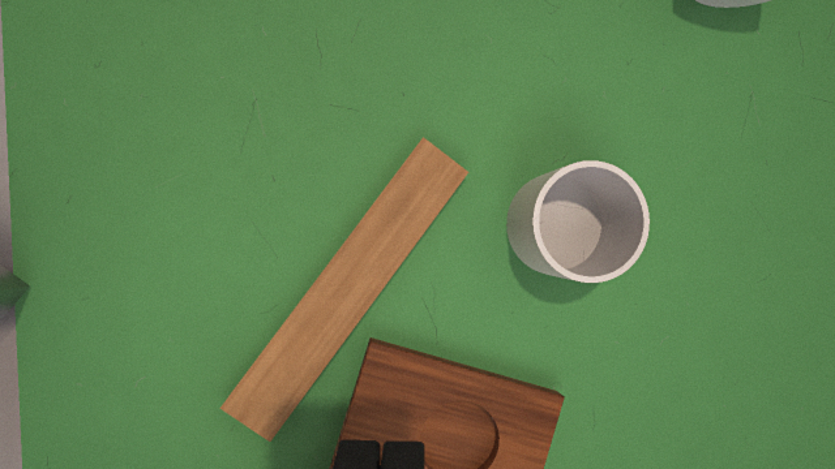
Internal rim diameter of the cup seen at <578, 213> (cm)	4.8 centimeters
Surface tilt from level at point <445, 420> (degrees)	0°
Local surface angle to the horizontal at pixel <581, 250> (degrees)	1°
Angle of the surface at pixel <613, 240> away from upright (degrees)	1°
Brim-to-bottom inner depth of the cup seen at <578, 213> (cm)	3.8 centimeters
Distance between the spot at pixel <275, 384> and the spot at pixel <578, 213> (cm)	17.1 centimeters
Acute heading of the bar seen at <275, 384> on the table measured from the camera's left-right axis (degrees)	53°
